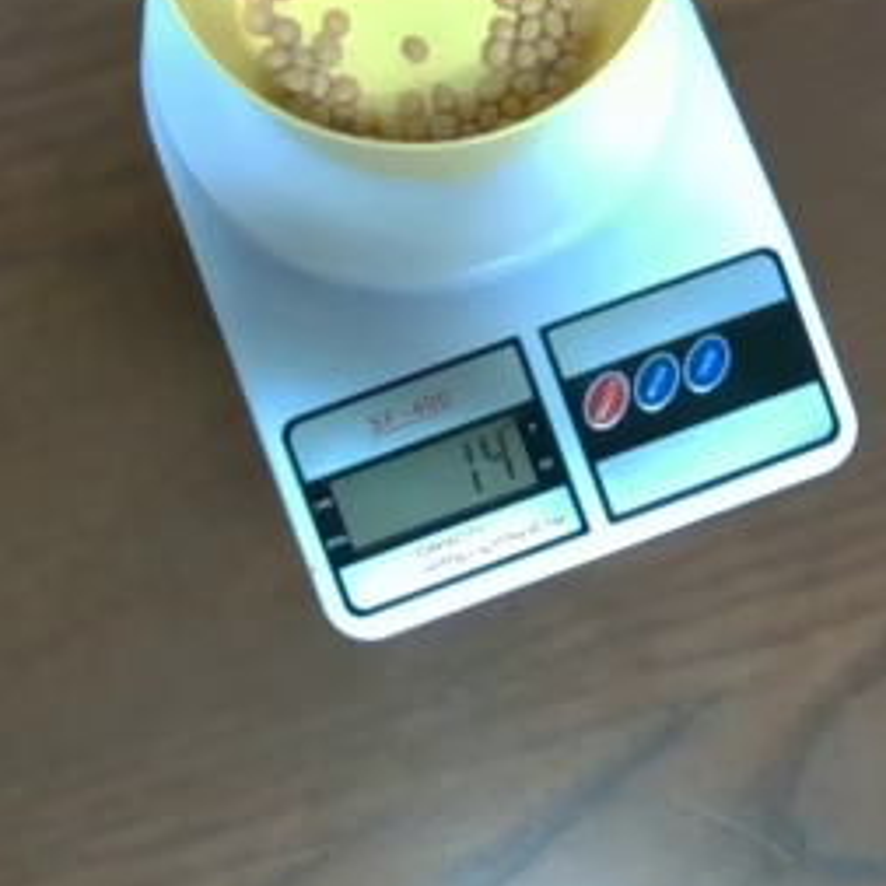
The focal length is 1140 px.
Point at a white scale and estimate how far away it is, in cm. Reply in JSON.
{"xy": [530, 341], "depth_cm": 30.3}
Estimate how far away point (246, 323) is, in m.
0.302
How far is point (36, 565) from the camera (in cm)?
32.1
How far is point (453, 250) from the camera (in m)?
0.291
